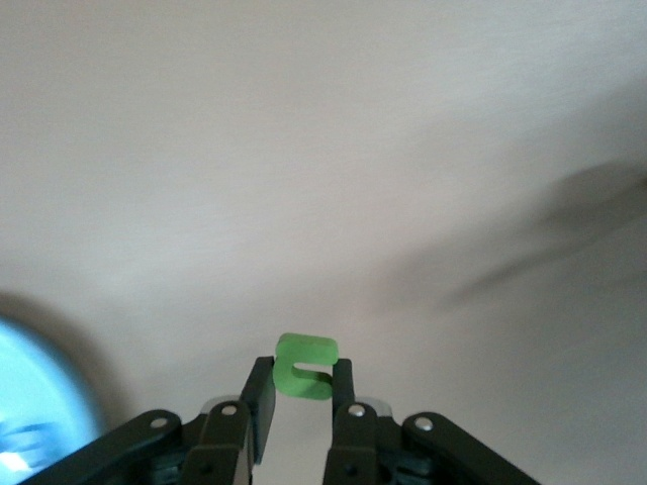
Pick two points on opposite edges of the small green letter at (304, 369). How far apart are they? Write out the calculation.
Physical size ≈ 2.4 cm
Endpoints: (301, 398), (309, 335)
Size in pixels = √((309 - 301)² + (398 - 335)²) = 64 px
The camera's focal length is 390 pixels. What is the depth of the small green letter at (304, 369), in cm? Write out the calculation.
Depth = focal length × physical size / size in pixels = 390 × 2.4 / 64 = 14.6 cm
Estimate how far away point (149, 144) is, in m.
0.234
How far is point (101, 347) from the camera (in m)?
0.263
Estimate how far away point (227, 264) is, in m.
0.241
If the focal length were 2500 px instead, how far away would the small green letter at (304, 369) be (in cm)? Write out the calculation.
Depth = focal length × physical size / size in pixels = 2500 × 2.4 / 64 = 93.8 cm
